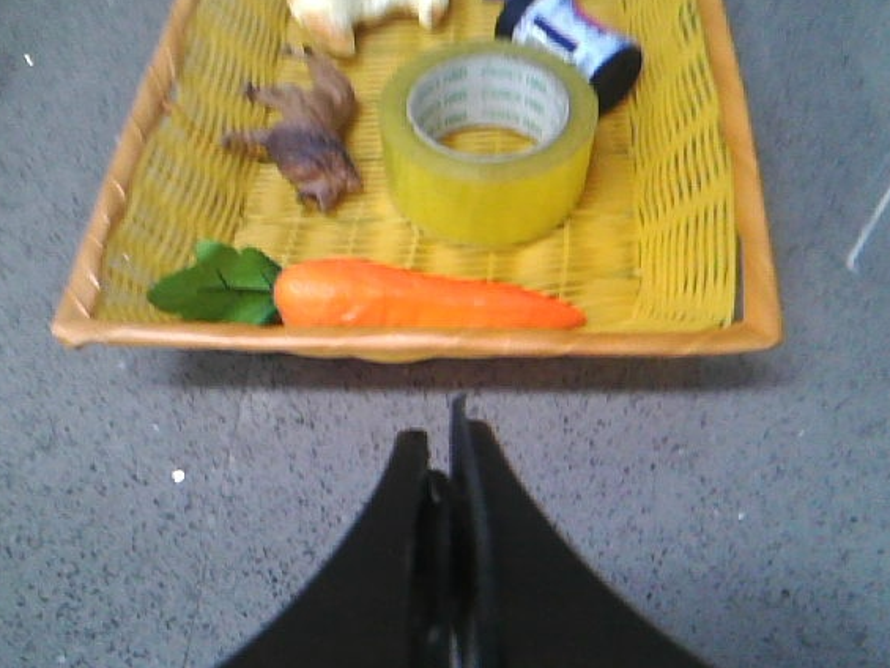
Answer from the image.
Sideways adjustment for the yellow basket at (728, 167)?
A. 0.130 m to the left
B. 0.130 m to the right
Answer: B. 0.130 m to the right
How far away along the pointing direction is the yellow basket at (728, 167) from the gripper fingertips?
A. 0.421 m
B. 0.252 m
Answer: B. 0.252 m
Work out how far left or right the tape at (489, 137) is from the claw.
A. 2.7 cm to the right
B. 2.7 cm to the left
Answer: A. 2.7 cm to the right
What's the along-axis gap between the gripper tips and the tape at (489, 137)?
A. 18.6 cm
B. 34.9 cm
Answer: B. 34.9 cm
